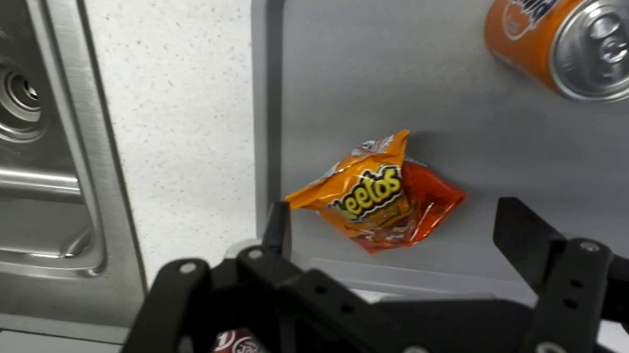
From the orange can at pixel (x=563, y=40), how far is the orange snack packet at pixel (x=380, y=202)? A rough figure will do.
Close to 15 cm.
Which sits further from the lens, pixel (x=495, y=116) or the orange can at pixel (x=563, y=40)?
Probably pixel (x=495, y=116).
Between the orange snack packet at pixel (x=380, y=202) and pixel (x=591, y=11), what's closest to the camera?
Pixel (x=591, y=11), it seems.
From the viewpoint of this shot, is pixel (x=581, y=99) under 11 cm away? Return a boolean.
False
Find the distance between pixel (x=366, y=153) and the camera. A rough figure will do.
The camera is 29 cm from pixel (x=366, y=153).
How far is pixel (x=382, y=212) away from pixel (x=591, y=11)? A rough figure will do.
Just about 16 cm.
